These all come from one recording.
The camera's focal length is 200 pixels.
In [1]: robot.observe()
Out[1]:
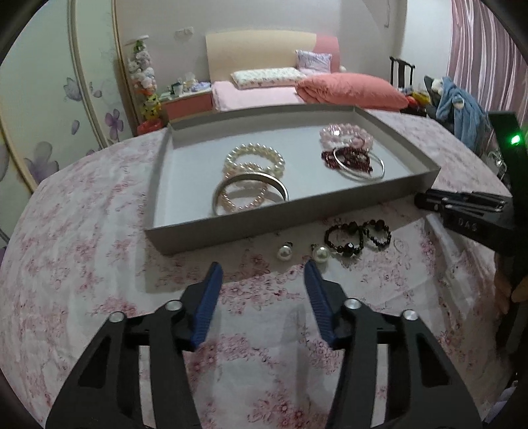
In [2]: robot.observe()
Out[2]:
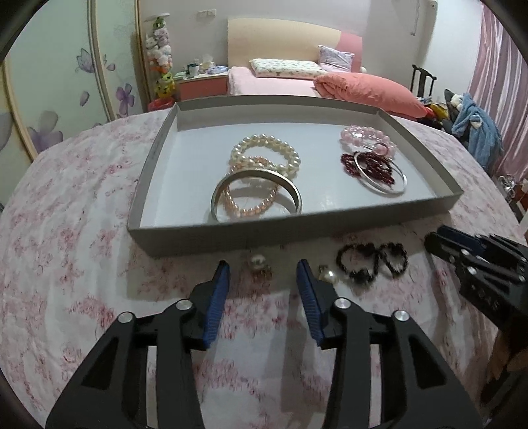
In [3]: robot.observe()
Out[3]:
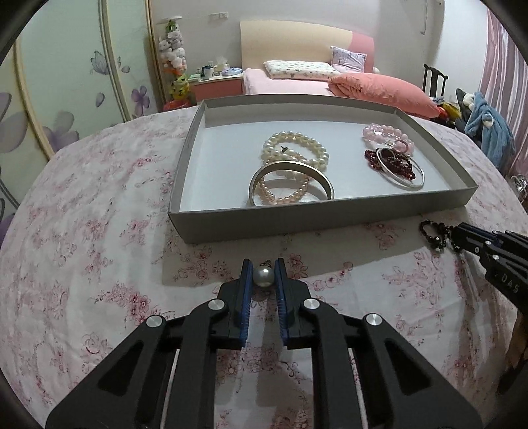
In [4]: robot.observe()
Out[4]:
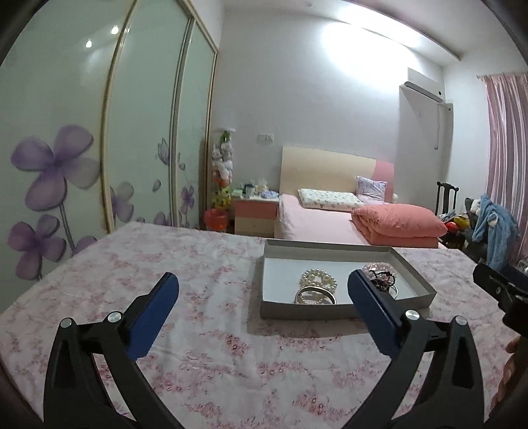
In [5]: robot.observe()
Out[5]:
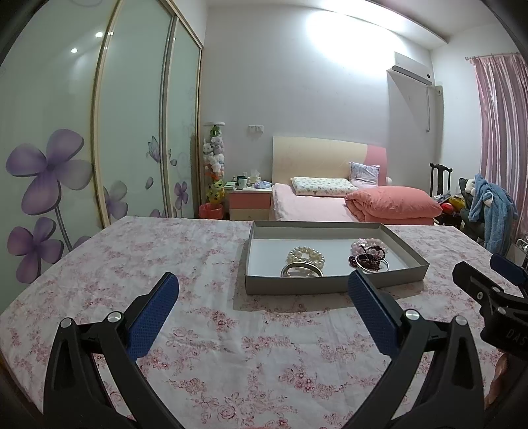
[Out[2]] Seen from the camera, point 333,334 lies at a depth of 6.0 centimetres.
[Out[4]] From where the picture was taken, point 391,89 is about 195.6 centimetres away.
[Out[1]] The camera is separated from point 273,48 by 157.7 centimetres.
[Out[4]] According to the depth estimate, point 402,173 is 227.2 centimetres from the camera.
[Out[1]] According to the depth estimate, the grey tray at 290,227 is 17.2 centimetres from the camera.
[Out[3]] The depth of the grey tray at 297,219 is 13.1 centimetres.
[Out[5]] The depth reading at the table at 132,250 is 37.1 centimetres.
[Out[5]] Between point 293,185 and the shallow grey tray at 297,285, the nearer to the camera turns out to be the shallow grey tray at 297,285.
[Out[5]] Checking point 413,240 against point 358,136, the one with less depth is point 413,240.
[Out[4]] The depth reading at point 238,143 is 226.4 centimetres.
